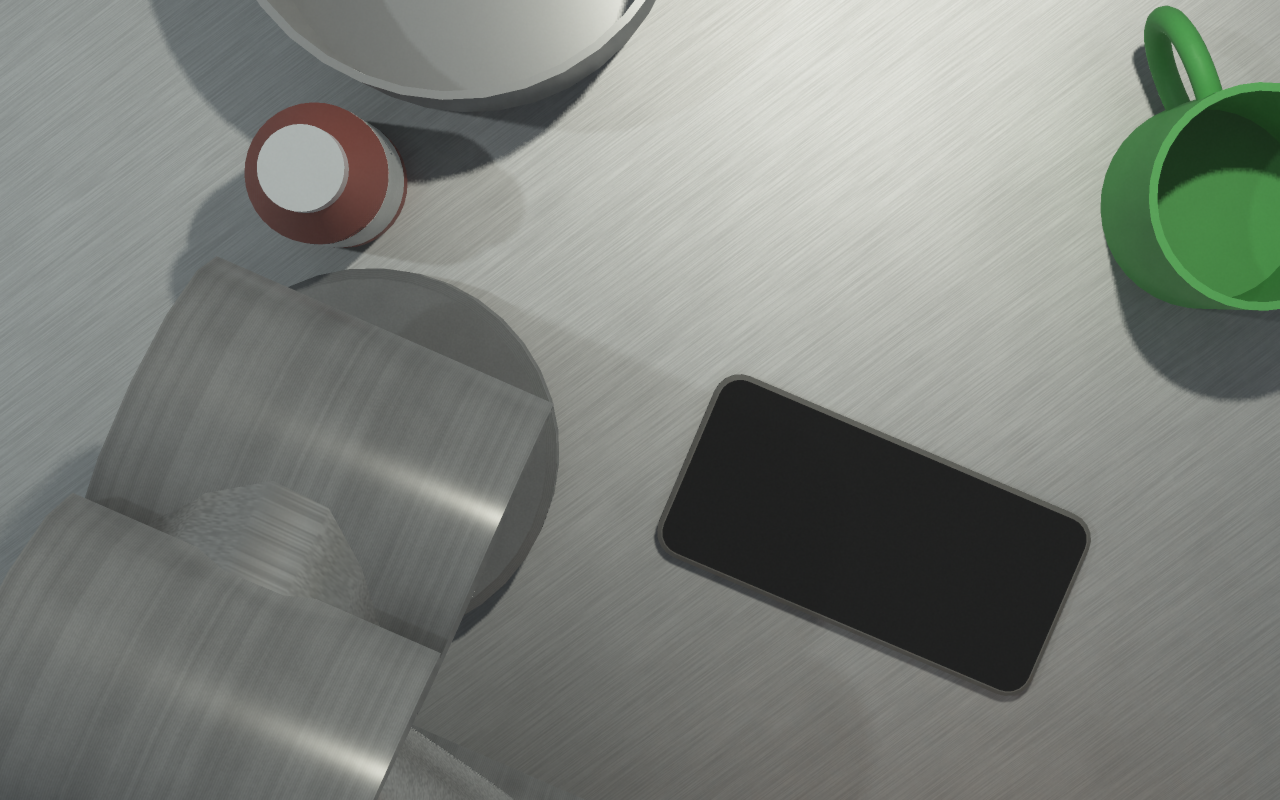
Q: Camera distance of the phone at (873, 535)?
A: 0.963 metres
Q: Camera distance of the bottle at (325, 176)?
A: 0.846 metres
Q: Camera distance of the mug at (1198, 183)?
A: 0.961 metres
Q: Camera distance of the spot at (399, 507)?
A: 0.734 metres
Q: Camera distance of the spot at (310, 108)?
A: 0.876 metres
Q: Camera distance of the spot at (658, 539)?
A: 0.965 metres
